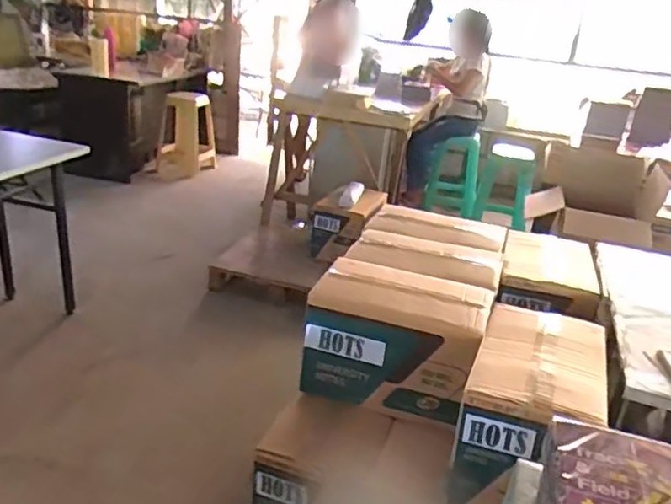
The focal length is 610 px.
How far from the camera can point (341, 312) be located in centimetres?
156.6

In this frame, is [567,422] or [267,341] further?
[267,341]

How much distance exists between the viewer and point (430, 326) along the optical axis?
1522 millimetres

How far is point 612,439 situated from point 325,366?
0.922 meters

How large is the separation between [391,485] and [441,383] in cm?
28.6

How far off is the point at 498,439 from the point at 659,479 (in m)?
0.572

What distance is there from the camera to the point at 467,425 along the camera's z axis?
1.246m

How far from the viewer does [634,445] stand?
73.7 cm

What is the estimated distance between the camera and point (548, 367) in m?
1.316

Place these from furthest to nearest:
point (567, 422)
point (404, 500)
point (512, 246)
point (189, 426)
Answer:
point (189, 426)
point (512, 246)
point (404, 500)
point (567, 422)

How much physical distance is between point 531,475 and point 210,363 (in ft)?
5.614

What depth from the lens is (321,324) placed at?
5.215 feet

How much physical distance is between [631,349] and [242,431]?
141.0cm

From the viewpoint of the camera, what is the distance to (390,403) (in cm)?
157.5

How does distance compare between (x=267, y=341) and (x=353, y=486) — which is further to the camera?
(x=267, y=341)

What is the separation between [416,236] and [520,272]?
39.0 centimetres

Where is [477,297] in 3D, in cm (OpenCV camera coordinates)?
(38.5, 12.2, 164.7)

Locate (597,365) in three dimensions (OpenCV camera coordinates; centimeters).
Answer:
(58.4, 25.3, 135.6)

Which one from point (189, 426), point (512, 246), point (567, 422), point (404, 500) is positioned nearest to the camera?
point (567, 422)

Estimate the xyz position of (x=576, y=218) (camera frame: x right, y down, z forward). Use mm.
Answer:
(1091, -150, 2755)

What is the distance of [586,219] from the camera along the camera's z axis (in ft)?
8.983

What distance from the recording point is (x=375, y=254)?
188.5cm

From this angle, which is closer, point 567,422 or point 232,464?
point 567,422
